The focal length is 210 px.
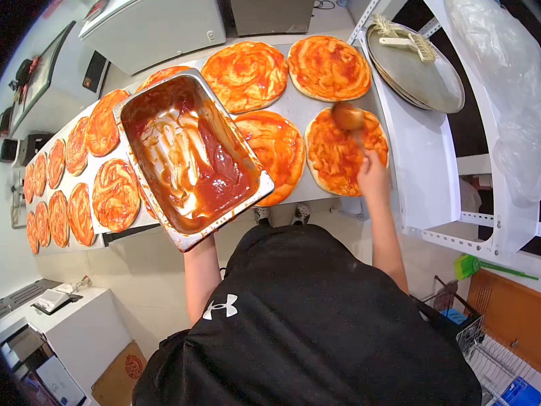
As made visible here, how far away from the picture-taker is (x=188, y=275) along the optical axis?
1.072 feet

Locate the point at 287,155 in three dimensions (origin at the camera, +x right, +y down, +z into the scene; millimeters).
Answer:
(39, -116, 493)

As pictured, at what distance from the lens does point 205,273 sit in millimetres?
324

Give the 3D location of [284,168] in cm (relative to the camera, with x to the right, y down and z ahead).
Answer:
(3.2, -8.1, 49.2)

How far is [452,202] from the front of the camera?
0.47 meters

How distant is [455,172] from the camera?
1.538 ft

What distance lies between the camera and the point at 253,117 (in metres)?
0.49

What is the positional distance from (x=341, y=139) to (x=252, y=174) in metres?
0.31

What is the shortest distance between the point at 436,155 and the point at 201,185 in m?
0.64

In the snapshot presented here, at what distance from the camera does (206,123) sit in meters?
0.32

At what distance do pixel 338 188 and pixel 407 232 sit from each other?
23.7 cm

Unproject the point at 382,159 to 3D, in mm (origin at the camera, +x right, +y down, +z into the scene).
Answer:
(295, -120, 487)

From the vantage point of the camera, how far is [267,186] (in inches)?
11.21

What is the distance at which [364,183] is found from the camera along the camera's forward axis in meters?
0.37

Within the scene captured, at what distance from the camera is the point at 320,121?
1.594 feet
